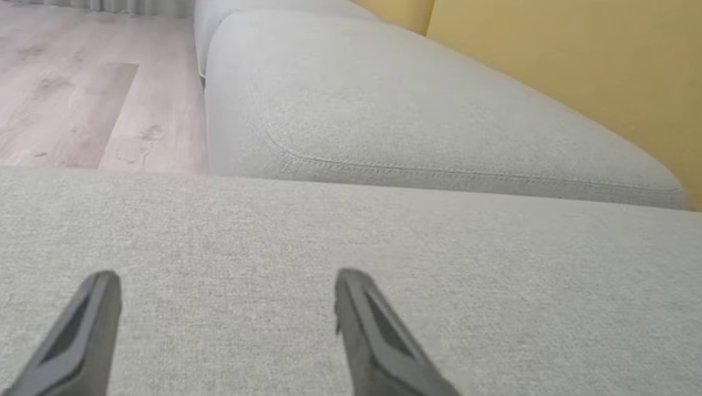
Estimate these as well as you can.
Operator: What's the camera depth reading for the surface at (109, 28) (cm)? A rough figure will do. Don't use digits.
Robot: Two hundred eighty centimetres.
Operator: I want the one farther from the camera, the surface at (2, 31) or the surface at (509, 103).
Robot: The surface at (2, 31).
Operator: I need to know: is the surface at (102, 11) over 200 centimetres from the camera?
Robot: Yes.
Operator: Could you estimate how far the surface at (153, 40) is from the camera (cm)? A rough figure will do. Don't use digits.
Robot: Two hundred sixty-five centimetres.
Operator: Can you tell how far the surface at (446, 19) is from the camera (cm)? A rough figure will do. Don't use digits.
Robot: One hundred fifty-seven centimetres.
